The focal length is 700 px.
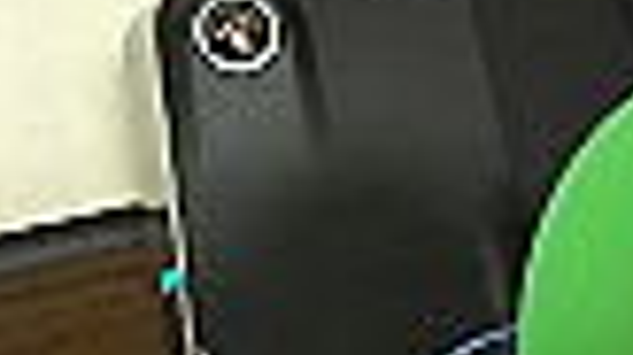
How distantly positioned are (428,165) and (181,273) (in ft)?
0.55

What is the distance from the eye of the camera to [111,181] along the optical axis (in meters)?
0.74

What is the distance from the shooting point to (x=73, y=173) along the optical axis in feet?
2.42

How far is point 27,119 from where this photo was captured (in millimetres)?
737

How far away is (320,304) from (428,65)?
0.586 feet

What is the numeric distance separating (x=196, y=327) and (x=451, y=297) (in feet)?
0.50

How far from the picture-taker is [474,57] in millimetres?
490

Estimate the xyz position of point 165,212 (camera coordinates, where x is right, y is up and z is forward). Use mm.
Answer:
(-98, -22, 499)

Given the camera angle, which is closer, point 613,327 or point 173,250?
point 613,327

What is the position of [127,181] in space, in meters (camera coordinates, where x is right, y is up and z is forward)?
(-0.181, -0.002, 0.735)

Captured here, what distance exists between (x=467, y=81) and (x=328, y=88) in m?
0.10

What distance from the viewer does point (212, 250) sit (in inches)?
17.44

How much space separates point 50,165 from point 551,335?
2.104 ft

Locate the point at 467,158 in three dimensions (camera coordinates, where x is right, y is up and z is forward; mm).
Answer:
(103, 13, 471)

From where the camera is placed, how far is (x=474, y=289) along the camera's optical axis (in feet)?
1.47

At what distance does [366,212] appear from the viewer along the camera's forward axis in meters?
0.46

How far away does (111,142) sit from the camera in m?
0.74

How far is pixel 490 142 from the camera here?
476mm

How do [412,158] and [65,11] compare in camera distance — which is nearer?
[412,158]

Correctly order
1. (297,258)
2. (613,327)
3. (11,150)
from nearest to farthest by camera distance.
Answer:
(613,327)
(297,258)
(11,150)

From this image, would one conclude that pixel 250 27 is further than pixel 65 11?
No

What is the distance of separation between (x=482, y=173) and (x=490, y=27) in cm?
13.9

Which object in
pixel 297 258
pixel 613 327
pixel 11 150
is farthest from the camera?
pixel 11 150
